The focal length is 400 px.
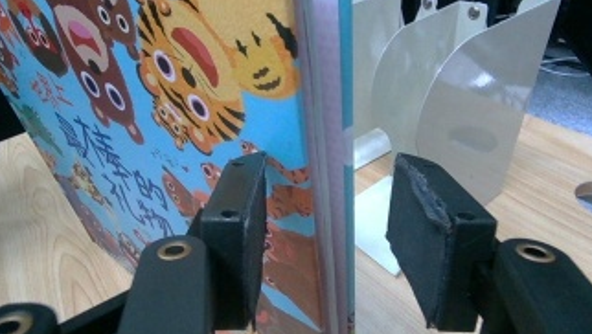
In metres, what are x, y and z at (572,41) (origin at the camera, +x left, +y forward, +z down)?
(-1.153, 1.672, -0.525)

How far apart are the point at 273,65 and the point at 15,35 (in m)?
0.200

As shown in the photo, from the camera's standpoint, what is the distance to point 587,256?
296mm

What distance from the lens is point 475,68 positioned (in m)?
0.224

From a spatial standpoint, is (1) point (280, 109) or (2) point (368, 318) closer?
(1) point (280, 109)

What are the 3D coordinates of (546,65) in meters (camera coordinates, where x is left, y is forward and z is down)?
(-1.119, 1.790, -0.455)

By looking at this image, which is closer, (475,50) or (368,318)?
(475,50)

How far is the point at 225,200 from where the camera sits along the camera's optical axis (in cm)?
7.5

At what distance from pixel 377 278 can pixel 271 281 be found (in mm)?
160

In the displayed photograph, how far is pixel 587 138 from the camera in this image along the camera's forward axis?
0.406m

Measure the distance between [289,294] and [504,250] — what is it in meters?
0.100

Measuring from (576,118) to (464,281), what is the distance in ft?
5.647

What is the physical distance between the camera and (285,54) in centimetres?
8.2

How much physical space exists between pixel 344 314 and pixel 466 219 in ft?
0.256

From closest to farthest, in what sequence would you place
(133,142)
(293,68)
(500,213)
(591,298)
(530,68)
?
(591,298)
(293,68)
(133,142)
(530,68)
(500,213)

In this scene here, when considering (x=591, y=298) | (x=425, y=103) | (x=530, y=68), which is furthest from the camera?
(x=530, y=68)

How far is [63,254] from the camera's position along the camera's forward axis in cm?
35.0

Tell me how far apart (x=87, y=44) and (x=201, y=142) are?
0.075 m

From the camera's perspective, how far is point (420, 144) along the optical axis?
226 millimetres

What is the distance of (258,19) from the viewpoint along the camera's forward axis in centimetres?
8.2

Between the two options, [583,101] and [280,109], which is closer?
[280,109]

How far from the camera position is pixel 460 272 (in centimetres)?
7.5

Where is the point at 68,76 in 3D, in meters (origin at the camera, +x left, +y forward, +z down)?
(0.113, 0.196, -0.045)
